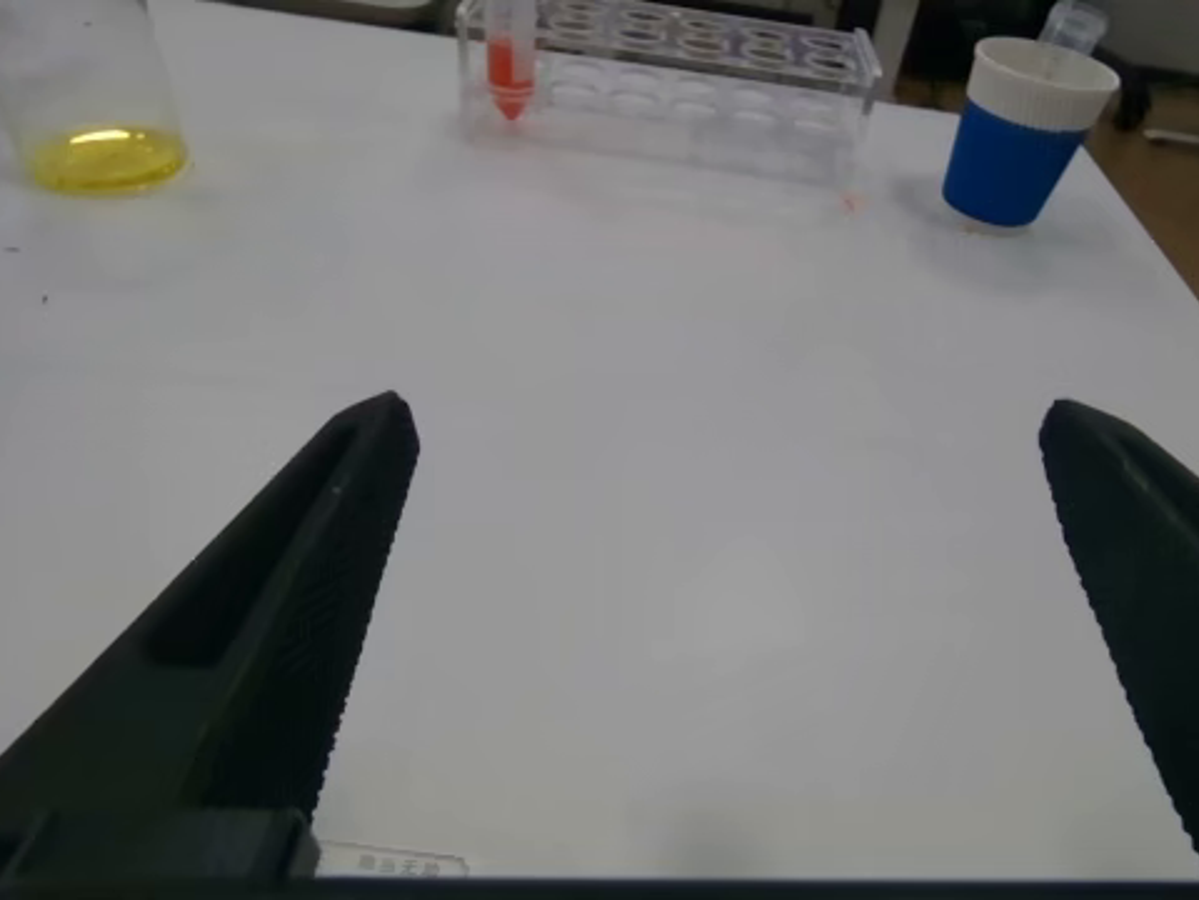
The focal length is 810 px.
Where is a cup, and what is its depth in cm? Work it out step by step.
Pixel: (1042, 88)
Edge pixels: (1009, 226), (1051, 46)
Size in pixels = sqrt((1051 - 1009)^2 + (226 - 46)^2) = 185 px
True size: about 10.2 cm
Distance = focal length * true size / size in pixels = 810 * 10.2 / 185 = 44.7 cm
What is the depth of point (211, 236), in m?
0.392
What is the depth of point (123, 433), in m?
0.295
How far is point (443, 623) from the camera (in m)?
0.256
